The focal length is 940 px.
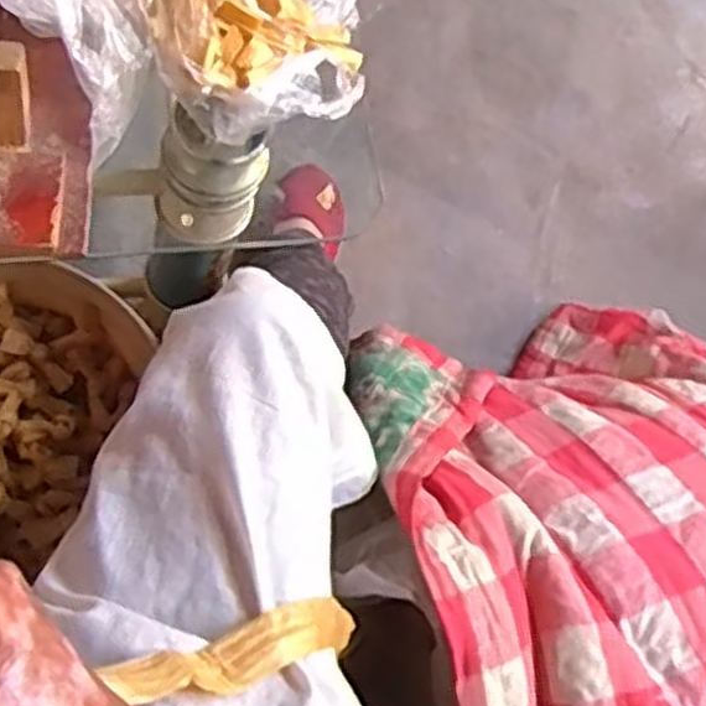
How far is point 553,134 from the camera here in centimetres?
122.9

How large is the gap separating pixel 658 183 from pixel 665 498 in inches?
21.65

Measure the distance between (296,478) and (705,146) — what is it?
90.7cm

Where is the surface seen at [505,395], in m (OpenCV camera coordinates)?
(0.132, 0.032, 0.885)

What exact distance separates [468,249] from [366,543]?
53.5 centimetres

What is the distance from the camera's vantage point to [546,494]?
800 millimetres

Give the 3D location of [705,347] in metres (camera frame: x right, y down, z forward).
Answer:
(0.377, -0.015, 1.101)

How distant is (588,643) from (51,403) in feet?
1.391

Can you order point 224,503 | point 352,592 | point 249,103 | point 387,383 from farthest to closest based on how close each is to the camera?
point 387,383 > point 352,592 > point 249,103 > point 224,503

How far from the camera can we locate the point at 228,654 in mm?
502

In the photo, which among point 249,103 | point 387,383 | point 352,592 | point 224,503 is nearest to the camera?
point 224,503

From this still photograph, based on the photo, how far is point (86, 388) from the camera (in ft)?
2.481

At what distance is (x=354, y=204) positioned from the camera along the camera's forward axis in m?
1.147

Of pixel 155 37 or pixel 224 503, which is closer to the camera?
pixel 224 503

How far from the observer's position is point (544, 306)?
1153 mm

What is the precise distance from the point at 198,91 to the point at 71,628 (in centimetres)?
32.9

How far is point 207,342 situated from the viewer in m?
0.609

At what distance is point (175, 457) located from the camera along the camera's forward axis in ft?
1.865

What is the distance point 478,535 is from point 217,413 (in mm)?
235

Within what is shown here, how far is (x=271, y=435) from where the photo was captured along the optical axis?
0.582 meters

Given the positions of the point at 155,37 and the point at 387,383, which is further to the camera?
the point at 387,383

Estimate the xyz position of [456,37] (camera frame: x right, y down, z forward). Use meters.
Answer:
(0.139, -0.425, 1.239)
